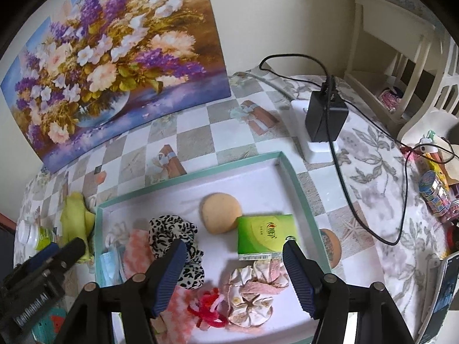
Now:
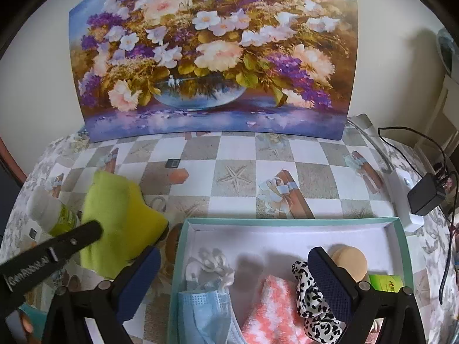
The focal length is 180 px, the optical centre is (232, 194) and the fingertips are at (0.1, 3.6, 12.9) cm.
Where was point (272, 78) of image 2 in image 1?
[145, 74]
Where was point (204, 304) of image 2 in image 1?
[109, 260]
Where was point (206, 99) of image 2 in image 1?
[108, 112]
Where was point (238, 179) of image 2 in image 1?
[134, 164]
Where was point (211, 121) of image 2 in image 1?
[118, 126]
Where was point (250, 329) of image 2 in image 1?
[125, 270]
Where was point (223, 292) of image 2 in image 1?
[113, 247]
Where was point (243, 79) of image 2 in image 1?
[125, 86]
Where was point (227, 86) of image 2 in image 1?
[116, 96]
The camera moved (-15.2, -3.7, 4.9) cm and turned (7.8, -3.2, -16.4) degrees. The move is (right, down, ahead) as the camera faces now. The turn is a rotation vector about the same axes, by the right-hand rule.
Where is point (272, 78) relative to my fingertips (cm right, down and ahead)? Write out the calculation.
Same point in image 1: (145, 74)
Lens distortion: too large to triangulate
Depth by eye ~ 24.8 cm
Right of the camera ~ 6.6 cm
Down from the camera ~ -19.3 cm
Offset = (right, down, depth) - fingertips = (6.6, -19.3, 24.8) - (0.1, 3.6, 12.9) = (6.5, -22.9, 11.9) cm
Is that point where the fingertips would close? no
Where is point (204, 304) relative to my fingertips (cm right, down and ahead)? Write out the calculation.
Same point in image 1: (109, 260)
Lens distortion: too large to triangulate
Depth by eye ~ 14.3 cm
Right of the camera ~ -2.6 cm
Down from the camera ~ 10.2 cm
Offset = (right, down, depth) - fingertips = (-2.6, 10.2, 14.3) - (0.1, 3.6, 12.9) = (-2.7, 6.6, 1.4) cm
Is that point where the fingertips would close? no
